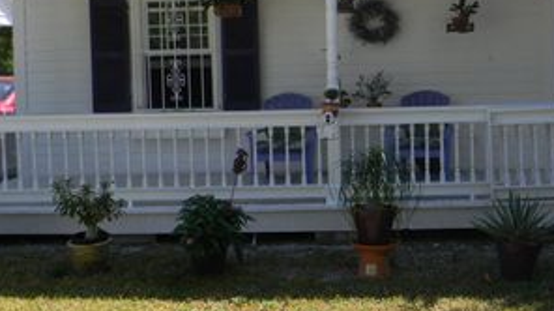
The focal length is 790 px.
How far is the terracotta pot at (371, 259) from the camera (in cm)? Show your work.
Edge pixels: (355, 250), (393, 250)
True span ≈ 29.1 cm
Apparent span = 393 − 355 = 38 px
Distance from the camera = focal length × true span ÷ apparent span = 790 × 29.1 ÷ 38 = 605.0 cm
